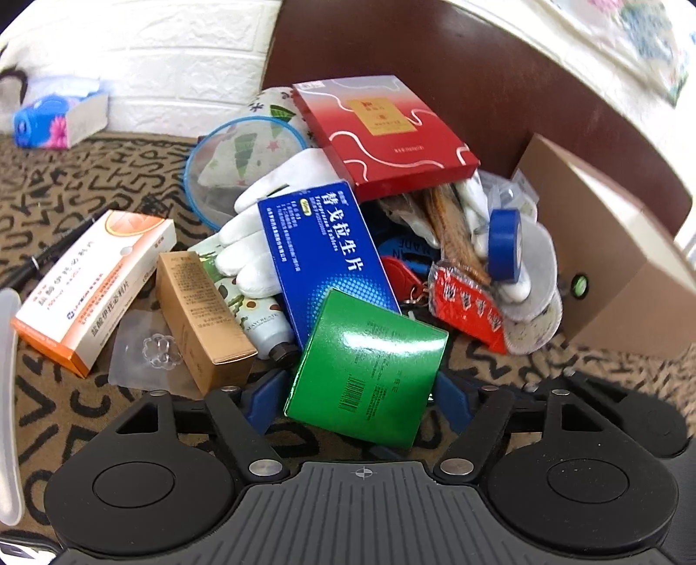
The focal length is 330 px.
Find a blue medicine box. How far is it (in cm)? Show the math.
Position in the image: (322, 252)
Opposite edges: (277, 276), (372, 240)
Size in pixels = √((372 − 277)² + (276 − 240)²) = 102 px
Real size ≈ 5.6 cm
Depth = focal length × real size / size in pixels = 330 × 5.6 / 102 = 18.1 cm
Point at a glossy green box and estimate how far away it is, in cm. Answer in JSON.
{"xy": [370, 370], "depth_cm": 13.2}
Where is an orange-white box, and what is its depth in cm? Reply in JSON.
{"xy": [87, 287], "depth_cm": 13.0}
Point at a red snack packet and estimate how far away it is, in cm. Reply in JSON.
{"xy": [466, 304], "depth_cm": 20.4}
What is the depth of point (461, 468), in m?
0.060
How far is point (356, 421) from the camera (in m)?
0.130
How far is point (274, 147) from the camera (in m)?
0.217
